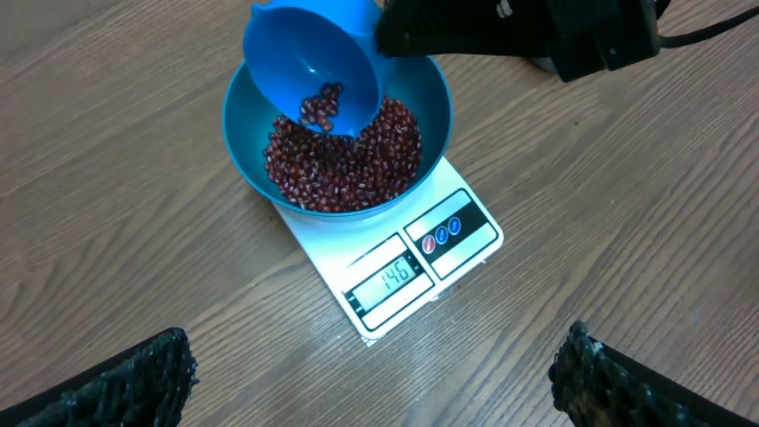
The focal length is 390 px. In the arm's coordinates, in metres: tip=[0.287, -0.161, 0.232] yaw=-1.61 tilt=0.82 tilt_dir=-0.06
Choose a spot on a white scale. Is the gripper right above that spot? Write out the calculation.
White scale: at (457, 255)
Going straight down, the gripper lands at: (373, 359)
Offset right in the picture ~ 0.072 m
Offset up in the picture ~ 0.085 m
Picture right, in the arm's axes = (cos(yaw), sin(yaw)) = (cos(-1.61), sin(-1.61)) = (-0.039, -0.999)
Picture up, in the arm's axes = (-sin(yaw), cos(yaw)) = (0.999, -0.039)
Move = offset right * picture right + offset up * picture up = 0.072 * (-0.039, -0.999) + 0.085 * (0.999, -0.039) = (0.082, -0.075) m
Target = tip + move = (0.287, -0.161) + (0.082, -0.075) = (0.369, -0.236) m
Length of the move = sqrt(0.082**2 + (-0.075)**2) = 0.111 m
Lined up (within 0.02 m)? 0.111 >= 0.02, so no
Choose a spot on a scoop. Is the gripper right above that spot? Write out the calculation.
Scoop: at (308, 53)
Going straight down, the gripper lands at: (373, 359)
Offset right in the picture ~ -0.042 m
Offset up in the picture ~ 0.167 m
Picture right, in the arm's axes = (cos(yaw), sin(yaw)) = (cos(-1.61), sin(-1.61)) = (-0.039, -0.999)
Picture up, in the arm's axes = (-sin(yaw), cos(yaw)) = (0.999, -0.039)
Move = offset right * picture right + offset up * picture up = -0.042 * (-0.039, -0.999) + 0.167 * (0.999, -0.039) = (0.168, 0.035) m
Target = tip + move = (0.287, -0.161) + (0.168, 0.035) = (0.455, -0.126) m
Length of the move = sqrt(0.168**2 + 0.035**2) = 0.172 m
Lined up (within 0.02 m)? 0.172 >= 0.02, so no
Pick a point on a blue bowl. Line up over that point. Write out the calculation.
Blue bowl: at (434, 110)
Going straight down, the gripper lands at: (373, 359)
Offset right in the picture ~ 0.047 m
Offset up in the picture ~ 0.187 m
Picture right, in the arm's axes = (cos(yaw), sin(yaw)) = (cos(-1.61), sin(-1.61)) = (-0.039, -0.999)
Picture up, in the arm's axes = (-sin(yaw), cos(yaw)) = (0.999, -0.039)
Move = offset right * picture right + offset up * picture up = 0.047 * (-0.039, -0.999) + 0.187 * (0.999, -0.039) = (0.185, -0.054) m
Target = tip + move = (0.287, -0.161) + (0.185, -0.054) = (0.472, -0.215) m
Length of the move = sqrt(0.185**2 + (-0.054)**2) = 0.193 m
Already lined up (within 0.02 m)? 0.193 >= 0.02, so no
